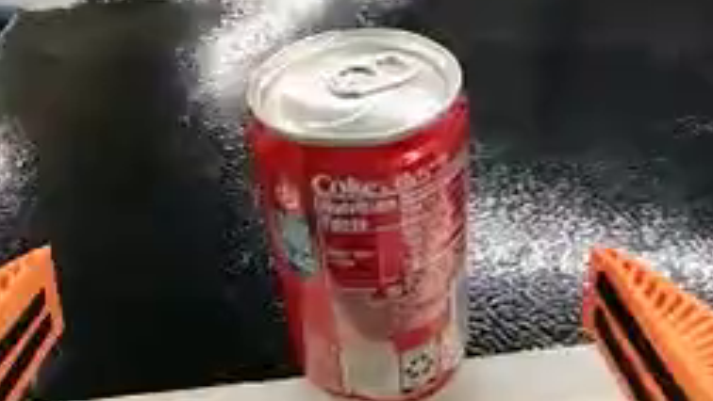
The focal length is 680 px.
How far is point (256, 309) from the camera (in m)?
0.25
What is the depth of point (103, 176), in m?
0.33
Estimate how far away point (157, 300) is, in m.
0.26
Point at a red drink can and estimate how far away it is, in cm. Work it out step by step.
Location: (360, 218)
Edge pixels: (264, 217), (468, 217)
Apparent size = 468 - 264 = 204 px
Actual size: about 5.4 cm
Depth = focal length * actual size / apparent size = 680 * 5.4 / 204 = 18.0 cm
